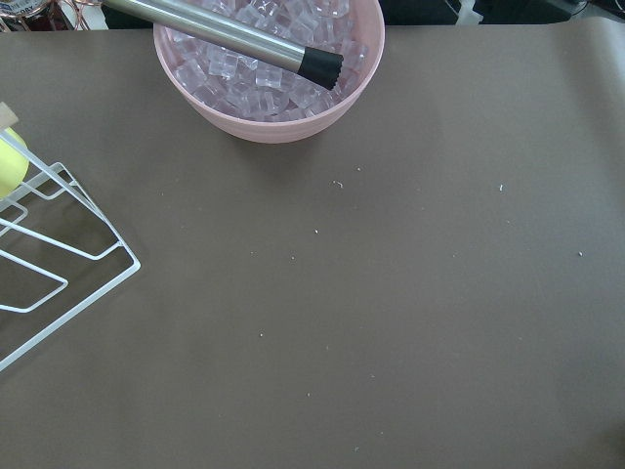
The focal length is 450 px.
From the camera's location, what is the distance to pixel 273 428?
1.260 feet

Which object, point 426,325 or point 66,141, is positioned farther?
point 66,141

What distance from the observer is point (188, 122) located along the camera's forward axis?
0.463 m

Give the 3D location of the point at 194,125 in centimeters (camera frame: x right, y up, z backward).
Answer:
(-12.0, 11.4, -46.2)

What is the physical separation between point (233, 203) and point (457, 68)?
0.948ft

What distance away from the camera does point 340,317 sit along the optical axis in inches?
16.33

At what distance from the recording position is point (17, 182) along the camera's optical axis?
35.1cm

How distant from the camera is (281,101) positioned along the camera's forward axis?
0.421m

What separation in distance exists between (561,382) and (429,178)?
22.5 cm

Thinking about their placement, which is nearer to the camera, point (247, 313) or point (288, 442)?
point (288, 442)

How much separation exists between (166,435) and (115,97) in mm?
331

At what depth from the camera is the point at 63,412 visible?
37.7cm

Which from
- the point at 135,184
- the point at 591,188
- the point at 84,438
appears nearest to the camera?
the point at 84,438

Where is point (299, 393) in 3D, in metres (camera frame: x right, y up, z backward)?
(-0.012, -0.135, -0.393)

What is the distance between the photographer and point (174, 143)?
0.455 m

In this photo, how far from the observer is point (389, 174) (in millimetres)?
460

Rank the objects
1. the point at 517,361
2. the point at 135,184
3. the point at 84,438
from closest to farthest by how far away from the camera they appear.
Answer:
the point at 84,438
the point at 517,361
the point at 135,184

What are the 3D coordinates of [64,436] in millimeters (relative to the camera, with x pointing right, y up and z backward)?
(-204, -164, -372)

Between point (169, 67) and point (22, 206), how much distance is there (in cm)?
19.5

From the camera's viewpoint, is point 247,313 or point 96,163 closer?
point 247,313

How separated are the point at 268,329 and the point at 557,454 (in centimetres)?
27.4

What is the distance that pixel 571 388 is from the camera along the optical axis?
40.9 centimetres

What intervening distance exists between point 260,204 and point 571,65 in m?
0.388
